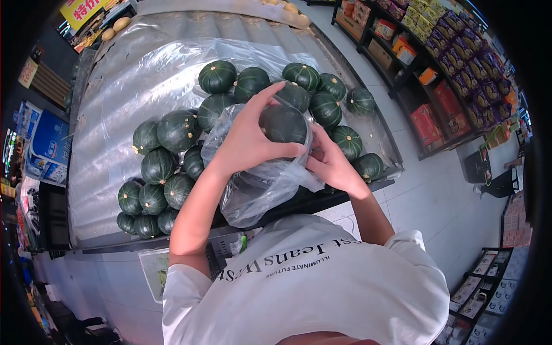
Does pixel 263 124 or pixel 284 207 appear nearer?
pixel 263 124

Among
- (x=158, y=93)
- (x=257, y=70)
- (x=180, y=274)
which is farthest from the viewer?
(x=158, y=93)

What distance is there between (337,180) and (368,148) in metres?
0.315

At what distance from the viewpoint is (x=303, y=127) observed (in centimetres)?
23.1

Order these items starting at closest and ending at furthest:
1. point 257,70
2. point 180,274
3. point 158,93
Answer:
point 180,274
point 257,70
point 158,93

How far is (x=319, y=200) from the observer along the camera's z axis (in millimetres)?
394

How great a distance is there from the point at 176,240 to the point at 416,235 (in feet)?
1.358

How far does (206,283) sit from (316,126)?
309 mm

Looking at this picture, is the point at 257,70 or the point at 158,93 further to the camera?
the point at 158,93

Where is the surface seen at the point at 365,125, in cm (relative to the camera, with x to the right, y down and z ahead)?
(31.6, -18.4, 48.7)

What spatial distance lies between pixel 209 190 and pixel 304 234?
0.193 meters

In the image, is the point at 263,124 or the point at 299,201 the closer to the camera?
the point at 263,124

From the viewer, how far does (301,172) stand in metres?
0.244

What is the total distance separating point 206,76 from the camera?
32.4 centimetres

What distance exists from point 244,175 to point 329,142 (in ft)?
0.471

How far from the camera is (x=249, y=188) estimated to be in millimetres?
262

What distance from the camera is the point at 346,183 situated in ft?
0.850

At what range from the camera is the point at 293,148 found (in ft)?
0.719

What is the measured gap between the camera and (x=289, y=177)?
0.792ft

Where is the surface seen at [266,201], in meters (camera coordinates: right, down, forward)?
(0.000, 0.027, 0.245)

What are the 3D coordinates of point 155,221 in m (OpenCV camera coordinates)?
(-0.303, 0.109, 0.403)

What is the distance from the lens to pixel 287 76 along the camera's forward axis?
0.386 m

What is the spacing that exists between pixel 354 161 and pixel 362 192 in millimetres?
141
